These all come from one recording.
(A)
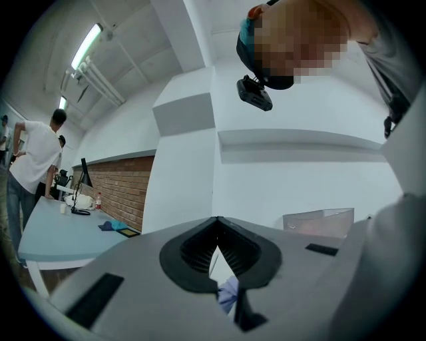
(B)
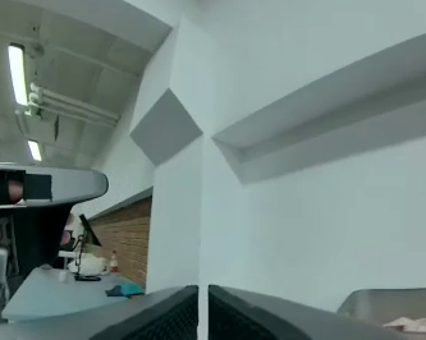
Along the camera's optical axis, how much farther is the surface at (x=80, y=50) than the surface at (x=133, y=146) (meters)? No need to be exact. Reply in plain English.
The range offset of the surface at (x=80, y=50) beyond the surface at (x=133, y=146) is 0.25 m.
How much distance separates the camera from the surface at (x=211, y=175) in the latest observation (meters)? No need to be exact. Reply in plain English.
Looking through the camera, the surface at (x=211, y=175) in the latest observation is about 0.64 m away.
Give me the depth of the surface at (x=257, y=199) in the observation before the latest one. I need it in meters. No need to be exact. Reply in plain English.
The distance from the camera to the surface at (x=257, y=199) in the observation before the latest one comes out to 0.55 m.
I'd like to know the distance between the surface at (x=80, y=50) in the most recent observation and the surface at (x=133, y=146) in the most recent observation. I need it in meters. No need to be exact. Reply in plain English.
Straight-line distance, the surface at (x=80, y=50) in the most recent observation to the surface at (x=133, y=146) in the most recent observation: 1.52 m.
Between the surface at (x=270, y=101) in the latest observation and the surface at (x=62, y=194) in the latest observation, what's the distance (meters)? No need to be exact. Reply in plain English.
The distance separating the surface at (x=270, y=101) in the latest observation and the surface at (x=62, y=194) in the latest observation is roughly 0.52 m.
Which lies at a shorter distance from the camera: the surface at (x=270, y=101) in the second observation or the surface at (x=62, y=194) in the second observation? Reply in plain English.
Between the surface at (x=270, y=101) in the second observation and the surface at (x=62, y=194) in the second observation, the one that comes first in depth is the surface at (x=62, y=194) in the second observation.
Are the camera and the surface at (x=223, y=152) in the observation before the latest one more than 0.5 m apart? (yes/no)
Yes
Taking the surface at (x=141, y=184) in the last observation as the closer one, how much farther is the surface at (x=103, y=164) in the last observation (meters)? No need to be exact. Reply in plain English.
With the surface at (x=141, y=184) in the last observation set to zero depth, the surface at (x=103, y=164) in the last observation sits at 1.54 m.
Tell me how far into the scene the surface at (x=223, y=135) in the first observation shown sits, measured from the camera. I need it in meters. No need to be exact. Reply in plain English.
Measured from the camera, the surface at (x=223, y=135) in the first observation shown is 0.60 m away.
